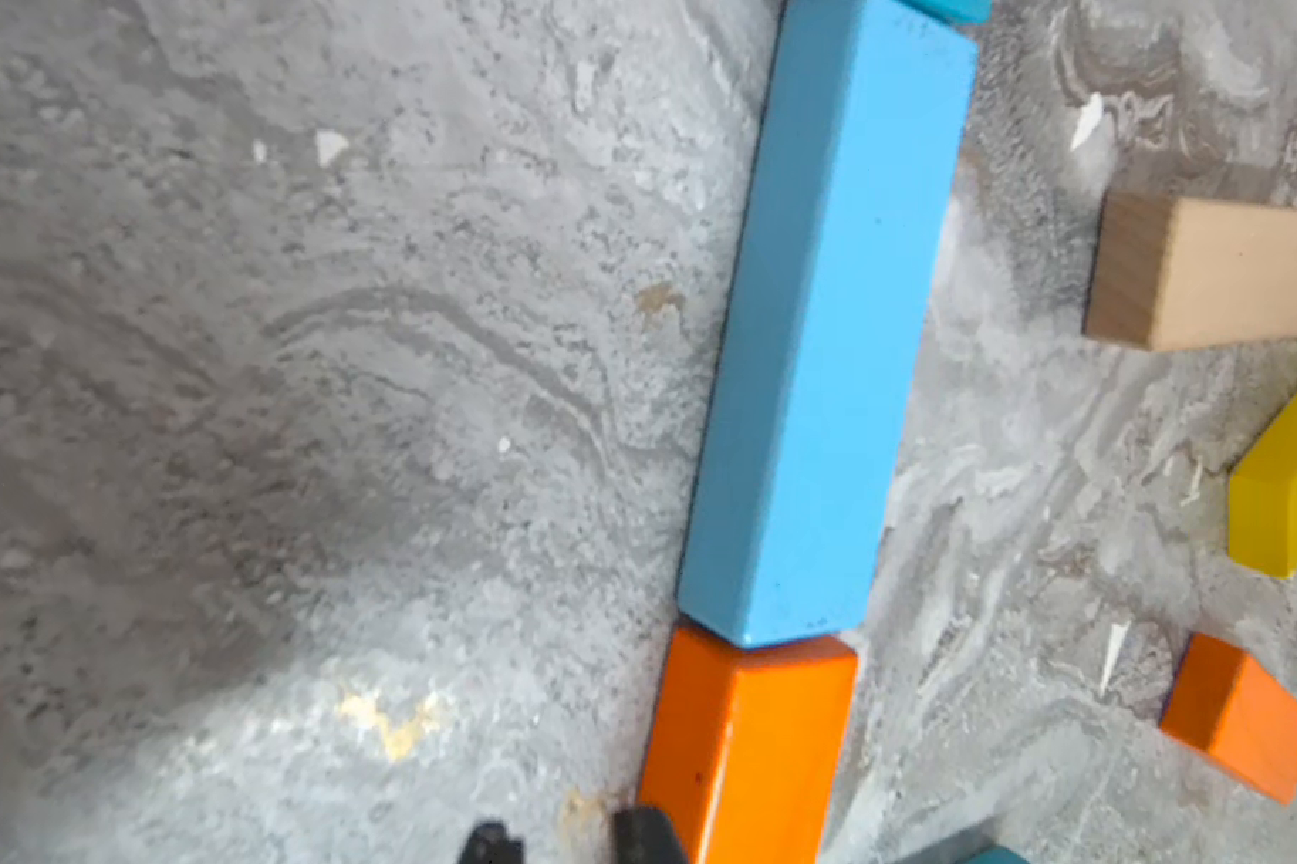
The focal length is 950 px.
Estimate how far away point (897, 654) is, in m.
0.182
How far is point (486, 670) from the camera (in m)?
0.125
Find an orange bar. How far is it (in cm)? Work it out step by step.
Location: (1233, 712)
Edge pixels: (1215, 762), (1270, 674)
Size in pixels = √((1270 - 1215)² + (762 - 674)²) = 104 px
Real size ≈ 3.1 cm
Distance from the camera = focal length × real size / size in pixels = 950 × 3.1 / 104 = 28.3 cm
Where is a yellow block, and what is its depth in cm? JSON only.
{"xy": [1290, 488], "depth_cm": 25.7}
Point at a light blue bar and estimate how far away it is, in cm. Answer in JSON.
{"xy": [872, 67], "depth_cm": 12.8}
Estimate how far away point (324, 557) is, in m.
0.109
